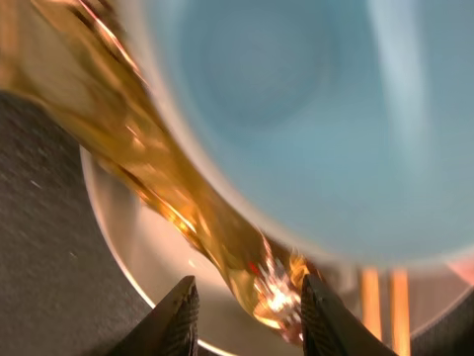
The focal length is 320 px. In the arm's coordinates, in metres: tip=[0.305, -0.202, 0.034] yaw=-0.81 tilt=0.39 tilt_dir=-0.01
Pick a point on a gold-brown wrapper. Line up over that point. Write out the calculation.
Gold-brown wrapper: pixel (101, 104)
Going straight down, the gripper lands at: (232, 260)
Error right in the image ≈ -0.042 m
Error up in the image ≈ 0.055 m
Image right, in the arm's axes = (cos(yaw), sin(yaw)) = (cos(-0.81), sin(-0.81)) = (0.689, -0.724)
Image up, in the arm's axes = (-sin(yaw), cos(yaw)) = (0.724, 0.689)
Move = error right * image right + error up * image up = -0.042 * (0.689, -0.724) + 0.055 * (0.724, 0.689) = (0.011, 0.068) m
Target = tip + move = (0.305, -0.202) + (0.011, 0.068) = (0.316, -0.134) m
Length of the move = sqrt(0.011^2 + 0.068^2) = 0.069 m
Lined up before the move (within 0.02 m)? 0.069 >= 0.02, so no
